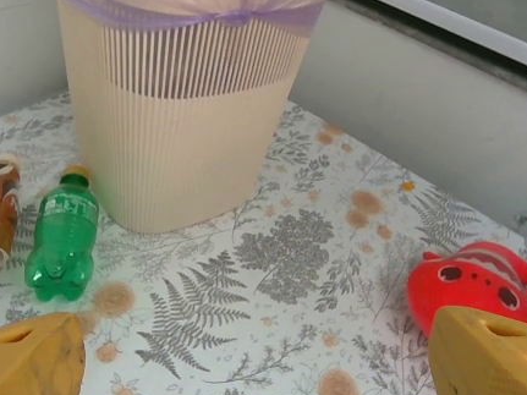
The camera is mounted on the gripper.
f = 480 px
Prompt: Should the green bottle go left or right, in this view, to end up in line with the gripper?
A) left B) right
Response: B

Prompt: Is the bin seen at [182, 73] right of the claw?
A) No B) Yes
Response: A

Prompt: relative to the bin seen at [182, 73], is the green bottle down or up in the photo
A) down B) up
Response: A

